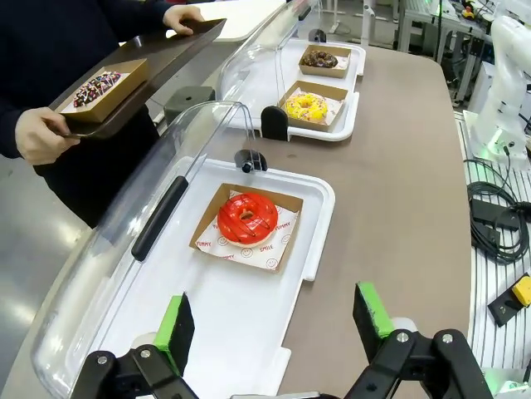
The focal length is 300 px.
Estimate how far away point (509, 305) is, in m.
0.456
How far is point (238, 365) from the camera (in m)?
0.349
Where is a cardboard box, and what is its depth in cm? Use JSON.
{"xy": [129, 81], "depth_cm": 39.0}
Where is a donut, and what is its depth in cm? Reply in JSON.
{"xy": [247, 218], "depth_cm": 46.4}
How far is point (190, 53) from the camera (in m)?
0.487
